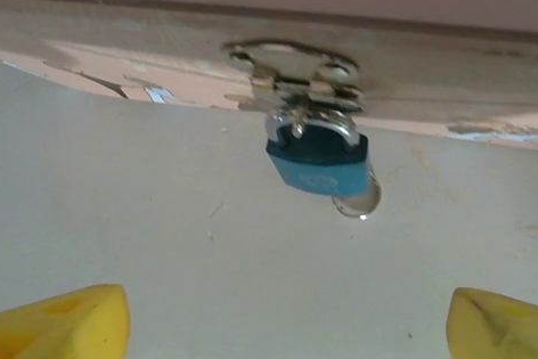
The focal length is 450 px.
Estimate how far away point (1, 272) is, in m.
0.171
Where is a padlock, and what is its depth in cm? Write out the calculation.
Location: (316, 148)
Opposite edges: (267, 151), (367, 151)
Span in the image = 367 - 267 = 100 px
True span ≈ 2.4 cm
Depth = focal length × true span / span in the image = 450 × 2.4 / 100 = 10.8 cm
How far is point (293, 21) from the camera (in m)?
0.065
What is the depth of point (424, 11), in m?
0.061
